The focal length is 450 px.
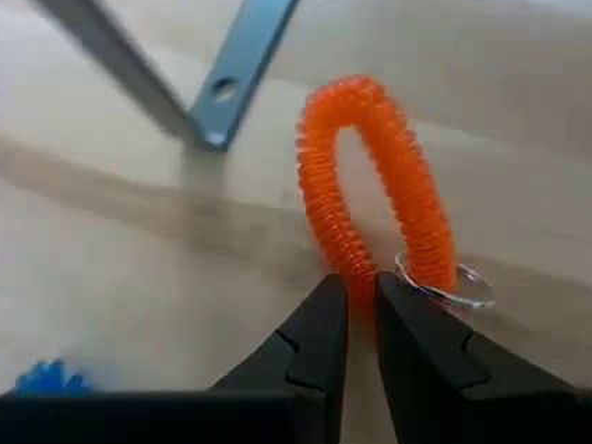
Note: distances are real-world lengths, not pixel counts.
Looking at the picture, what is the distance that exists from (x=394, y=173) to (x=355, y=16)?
0.192 feet

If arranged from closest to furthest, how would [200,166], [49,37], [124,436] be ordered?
[124,436], [200,166], [49,37]

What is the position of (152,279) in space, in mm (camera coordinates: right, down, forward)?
(-38, 15, 124)

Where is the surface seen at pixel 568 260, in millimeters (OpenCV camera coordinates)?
(65, 9, 105)

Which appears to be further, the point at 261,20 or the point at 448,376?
the point at 261,20

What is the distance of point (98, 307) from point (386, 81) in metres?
0.100

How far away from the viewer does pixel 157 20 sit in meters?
0.148

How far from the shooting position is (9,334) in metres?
0.128

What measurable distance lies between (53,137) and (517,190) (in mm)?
135

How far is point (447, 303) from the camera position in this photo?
4.15 inches

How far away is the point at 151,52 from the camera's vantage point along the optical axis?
0.476ft

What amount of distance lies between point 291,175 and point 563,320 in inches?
3.00

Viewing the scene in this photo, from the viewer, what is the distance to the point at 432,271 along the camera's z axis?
0.103m

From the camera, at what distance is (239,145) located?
13.0 cm

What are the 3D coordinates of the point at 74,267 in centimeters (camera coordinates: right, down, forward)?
(-6.1, 1.3, 13.0)

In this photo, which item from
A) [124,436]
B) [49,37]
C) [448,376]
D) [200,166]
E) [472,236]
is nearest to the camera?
[124,436]

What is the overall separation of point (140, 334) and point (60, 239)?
0.038 meters

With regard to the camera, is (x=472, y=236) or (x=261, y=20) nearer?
(x=472, y=236)

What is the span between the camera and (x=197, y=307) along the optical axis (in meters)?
0.120

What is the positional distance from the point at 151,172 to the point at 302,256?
51 millimetres

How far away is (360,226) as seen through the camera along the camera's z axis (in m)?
0.116

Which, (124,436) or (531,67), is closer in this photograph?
(124,436)

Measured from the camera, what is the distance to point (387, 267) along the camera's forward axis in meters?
0.111
